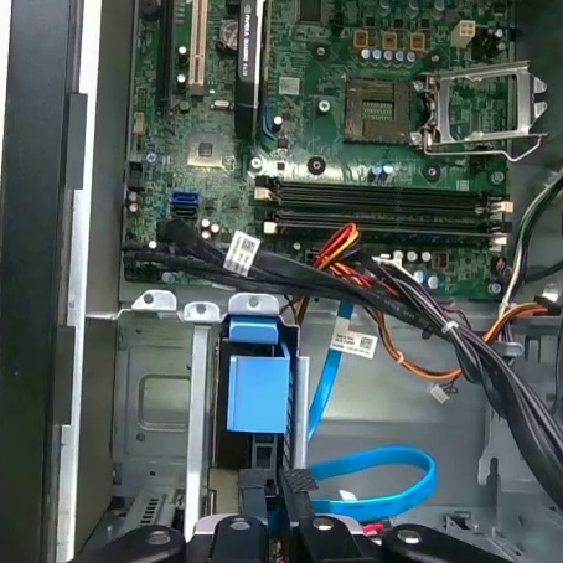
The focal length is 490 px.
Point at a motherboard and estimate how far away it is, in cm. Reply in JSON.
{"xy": [282, 114], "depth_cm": 31.4}
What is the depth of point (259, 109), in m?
0.277
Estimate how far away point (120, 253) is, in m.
0.313
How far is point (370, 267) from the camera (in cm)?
26.7
